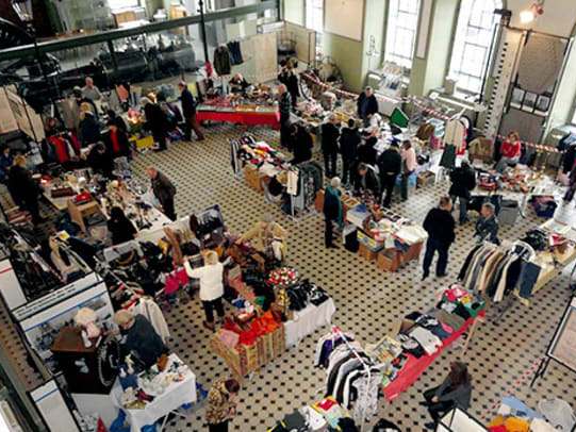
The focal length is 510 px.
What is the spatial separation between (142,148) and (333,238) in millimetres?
6507

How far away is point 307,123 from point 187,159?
334 cm

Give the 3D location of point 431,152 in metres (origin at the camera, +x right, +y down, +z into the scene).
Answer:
(3.71, -1.63, 13.06)

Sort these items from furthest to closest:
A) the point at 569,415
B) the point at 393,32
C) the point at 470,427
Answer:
the point at 393,32
the point at 569,415
the point at 470,427

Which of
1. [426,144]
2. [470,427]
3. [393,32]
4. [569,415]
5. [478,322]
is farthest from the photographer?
[393,32]

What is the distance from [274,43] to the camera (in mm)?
17545

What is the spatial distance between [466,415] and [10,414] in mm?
4361

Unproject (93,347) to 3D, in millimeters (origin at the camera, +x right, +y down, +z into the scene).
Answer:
(-2500, 1688, 6589)

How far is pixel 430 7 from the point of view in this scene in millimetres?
13951

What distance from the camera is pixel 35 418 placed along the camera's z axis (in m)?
5.54

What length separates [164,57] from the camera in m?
16.3

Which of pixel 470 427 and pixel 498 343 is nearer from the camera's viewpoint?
pixel 470 427

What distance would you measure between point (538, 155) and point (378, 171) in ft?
12.6

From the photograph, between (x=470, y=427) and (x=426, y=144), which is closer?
(x=470, y=427)

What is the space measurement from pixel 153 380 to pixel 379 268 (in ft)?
15.9

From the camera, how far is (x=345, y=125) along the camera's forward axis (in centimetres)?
1346

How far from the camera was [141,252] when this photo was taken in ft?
29.2

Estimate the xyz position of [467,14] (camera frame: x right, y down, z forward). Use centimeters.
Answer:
(500, -560, 1403)

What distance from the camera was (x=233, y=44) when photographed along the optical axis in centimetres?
1637

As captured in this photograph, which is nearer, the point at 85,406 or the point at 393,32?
the point at 85,406

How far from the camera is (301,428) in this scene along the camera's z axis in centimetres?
616

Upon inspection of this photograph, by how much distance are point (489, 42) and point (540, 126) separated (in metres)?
2.90

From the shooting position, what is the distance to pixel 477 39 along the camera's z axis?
46.2 ft
